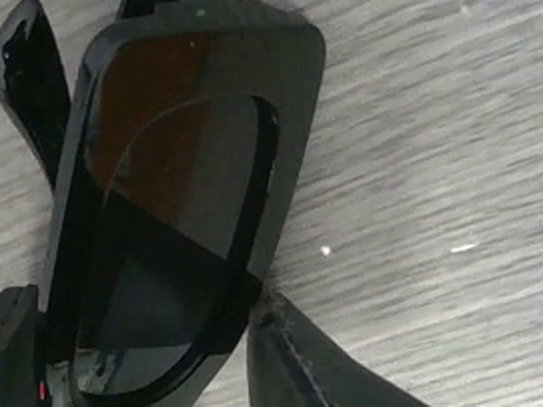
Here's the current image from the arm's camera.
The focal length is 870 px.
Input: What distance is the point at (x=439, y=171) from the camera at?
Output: 5.4 inches from the camera.
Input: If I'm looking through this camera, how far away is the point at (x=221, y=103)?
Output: The camera is 4.6 inches from the point at (x=221, y=103).
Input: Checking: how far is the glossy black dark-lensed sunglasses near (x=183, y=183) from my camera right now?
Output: It's about 4.7 inches away.
